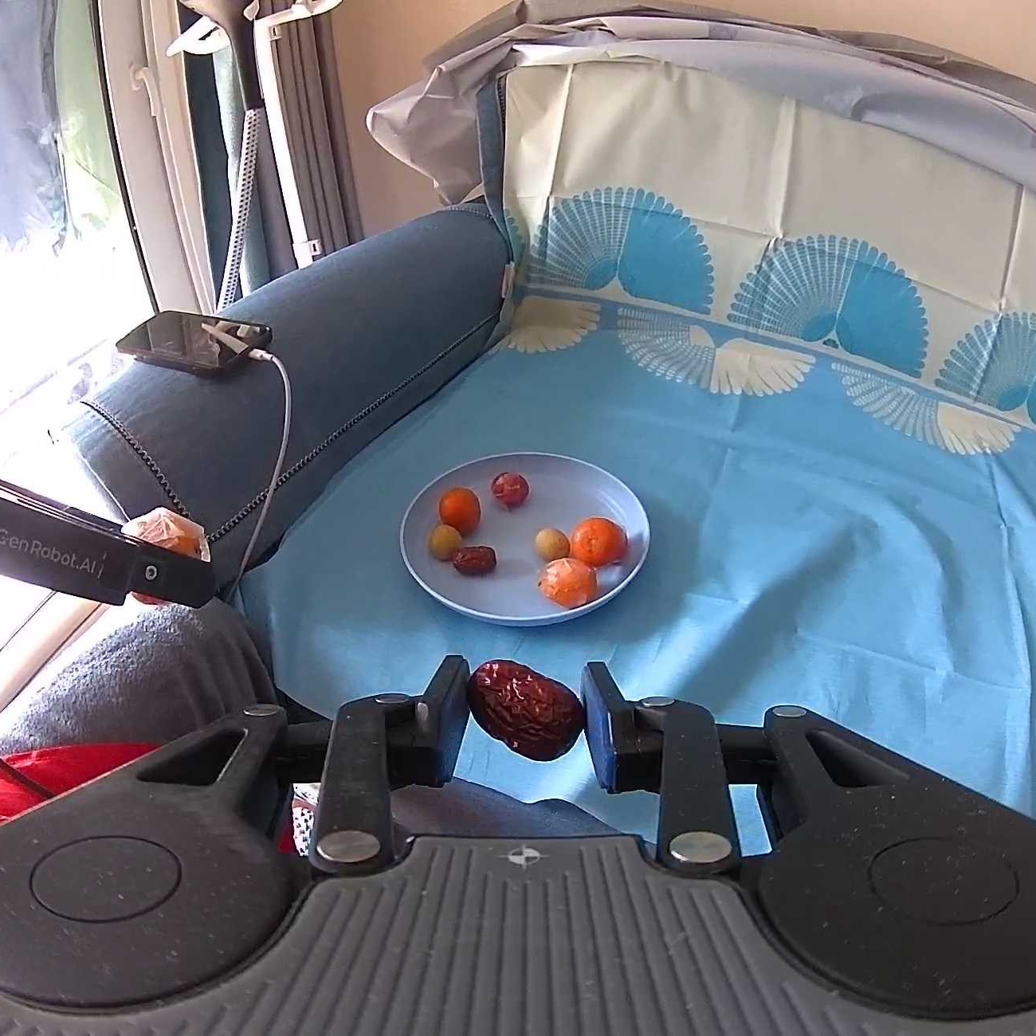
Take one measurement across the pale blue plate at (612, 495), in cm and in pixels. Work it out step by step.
Actual size ≈ 19.4 cm
Opposite edges: (398, 539), (650, 539)
Size in pixels = 650 − 398 = 252 px
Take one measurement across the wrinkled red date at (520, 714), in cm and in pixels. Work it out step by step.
Actual size ≈ 1.8 cm
Opposite edges: (506, 745), (540, 674)
Size in pixels = √((540 − 506)² + (745 − 674)²) = 79 px
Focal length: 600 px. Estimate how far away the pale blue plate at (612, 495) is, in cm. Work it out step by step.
Depth = focal length × actual size / size in pixels = 600 × 19.4 / 252 = 46.2 cm
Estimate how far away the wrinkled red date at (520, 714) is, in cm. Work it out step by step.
Depth = focal length × actual size / size in pixels = 600 × 1.8 / 79 = 13.7 cm
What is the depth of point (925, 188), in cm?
51.3
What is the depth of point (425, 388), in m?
0.665
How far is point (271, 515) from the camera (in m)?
0.470
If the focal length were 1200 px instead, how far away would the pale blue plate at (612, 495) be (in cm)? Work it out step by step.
Depth = focal length × actual size / size in pixels = 1200 × 19.4 / 252 = 92.4 cm
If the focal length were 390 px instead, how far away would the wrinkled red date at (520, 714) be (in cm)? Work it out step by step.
Depth = focal length × actual size / size in pixels = 390 × 1.8 / 79 = 8.9 cm
